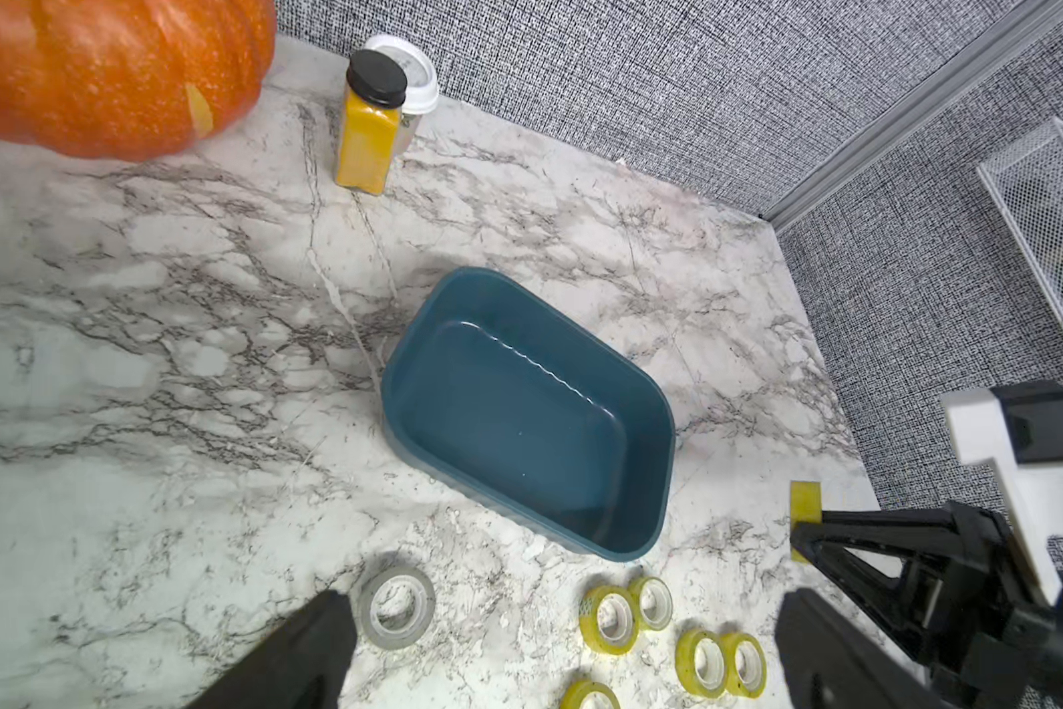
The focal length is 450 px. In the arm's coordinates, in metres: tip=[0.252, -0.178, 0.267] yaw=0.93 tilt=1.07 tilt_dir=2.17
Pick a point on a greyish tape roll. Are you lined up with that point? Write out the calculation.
Greyish tape roll: at (397, 605)
Going straight down, the gripper lands at: (351, 618)
Gap right in the picture ≈ 0.028 m
Gap up in the picture ≈ 0.007 m
Picture right, in the arm's axes = (cos(yaw), sin(yaw)) = (cos(0.93), sin(0.93)) = (0.598, 0.802)
Picture up, in the arm's axes = (-sin(yaw), cos(yaw)) = (-0.802, 0.598)
Move = gap right * picture right + gap up * picture up = 0.028 * (0.598, 0.802) + 0.007 * (-0.802, 0.598) = (0.011, 0.027) m
New position = tip + move = (0.252, -0.178) + (0.011, 0.027) = (0.263, -0.151) m
Length of the move = sqrt(0.011^2 + 0.027^2) = 0.029 m
Lined up (within 0.02 m)? 0.029 >= 0.02, so no
